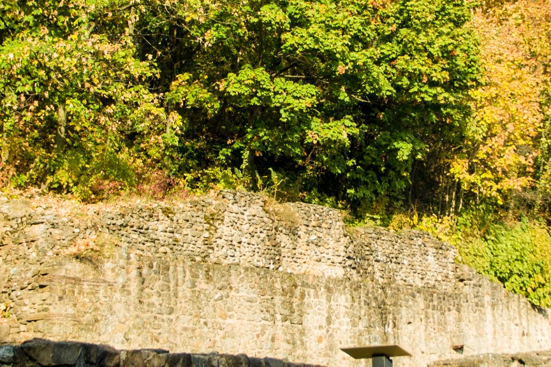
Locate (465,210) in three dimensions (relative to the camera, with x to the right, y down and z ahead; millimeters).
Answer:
(5433, 780, 25508)

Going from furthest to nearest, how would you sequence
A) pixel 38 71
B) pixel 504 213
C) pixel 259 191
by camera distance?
pixel 504 213 > pixel 259 191 > pixel 38 71

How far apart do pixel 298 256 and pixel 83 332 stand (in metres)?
5.79

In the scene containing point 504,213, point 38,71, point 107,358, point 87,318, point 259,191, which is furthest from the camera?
point 504,213

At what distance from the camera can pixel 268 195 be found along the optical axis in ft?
65.6

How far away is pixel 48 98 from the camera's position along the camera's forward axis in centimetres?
1764

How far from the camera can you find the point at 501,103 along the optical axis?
24.6 meters

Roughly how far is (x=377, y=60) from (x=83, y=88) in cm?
716

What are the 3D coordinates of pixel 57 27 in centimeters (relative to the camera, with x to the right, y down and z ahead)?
(-408, -297, 1749)

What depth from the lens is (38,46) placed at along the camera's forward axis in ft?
52.8

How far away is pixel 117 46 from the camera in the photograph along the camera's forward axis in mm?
17403

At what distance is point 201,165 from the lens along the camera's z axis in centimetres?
2160

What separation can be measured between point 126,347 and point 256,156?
911cm

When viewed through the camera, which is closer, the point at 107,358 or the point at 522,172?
the point at 107,358

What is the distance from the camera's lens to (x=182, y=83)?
20.5 meters

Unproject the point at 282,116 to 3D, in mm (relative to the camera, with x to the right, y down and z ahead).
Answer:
(169, -1450, 19471)

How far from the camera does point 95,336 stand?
551 inches

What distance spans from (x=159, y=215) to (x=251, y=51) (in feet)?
19.5

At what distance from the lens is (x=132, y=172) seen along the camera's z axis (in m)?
18.2

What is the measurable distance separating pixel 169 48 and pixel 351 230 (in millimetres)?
6211

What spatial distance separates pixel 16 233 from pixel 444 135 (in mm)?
12490
